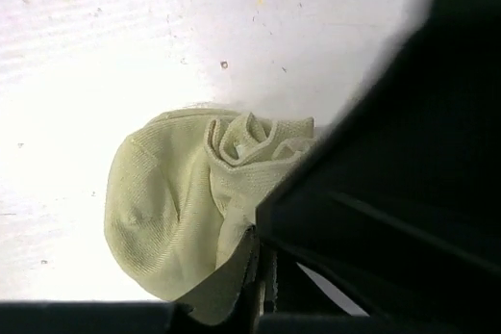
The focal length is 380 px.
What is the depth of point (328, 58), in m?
0.16
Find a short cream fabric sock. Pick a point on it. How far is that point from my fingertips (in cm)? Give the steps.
Where the fingertips would meet: pixel (269, 239), depth ≈ 14.9 cm
Short cream fabric sock: pixel (190, 177), depth ≈ 15.3 cm
Ahead = object depth − fingertip depth = 15.3 − 14.9 = 0.4 cm
Right of the fingertips ≈ -3.2 cm
Down from the fingertips ≈ -2.5 cm
Distance = √(ahead² + right² + down²) = √(0.4² + (-3.2)² + (-2.5)²) = 4.1 cm
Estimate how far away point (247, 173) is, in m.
0.14
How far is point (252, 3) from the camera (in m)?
0.15
